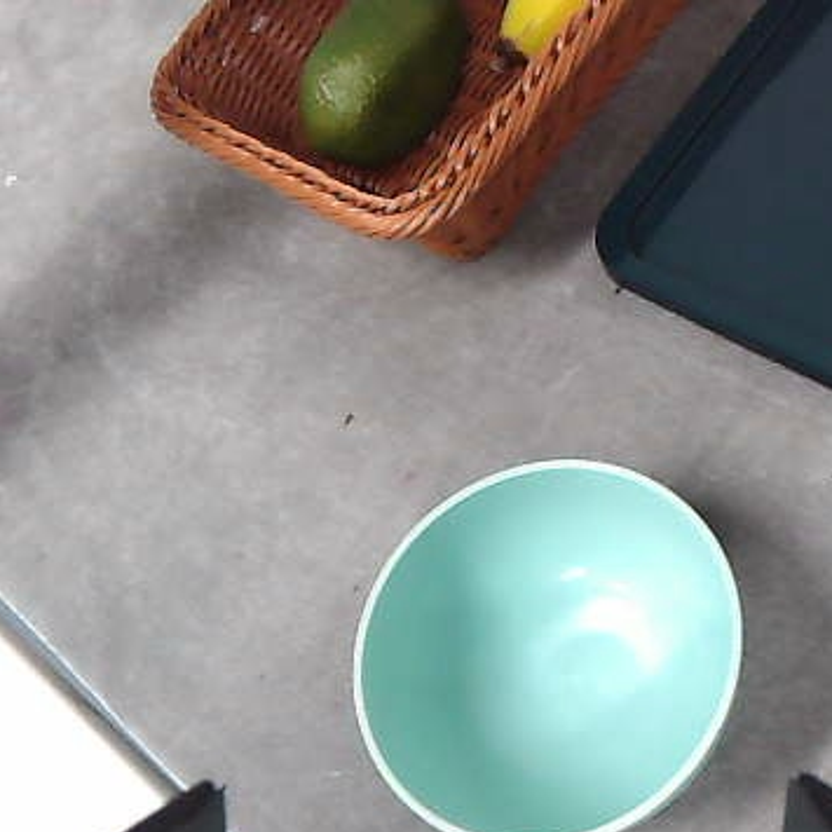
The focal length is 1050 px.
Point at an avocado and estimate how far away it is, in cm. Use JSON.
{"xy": [380, 71], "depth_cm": 43.5}
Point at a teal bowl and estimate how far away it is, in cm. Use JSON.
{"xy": [549, 650], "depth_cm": 36.8}
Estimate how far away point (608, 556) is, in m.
0.356
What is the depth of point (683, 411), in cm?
38.6
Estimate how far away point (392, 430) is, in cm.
43.0
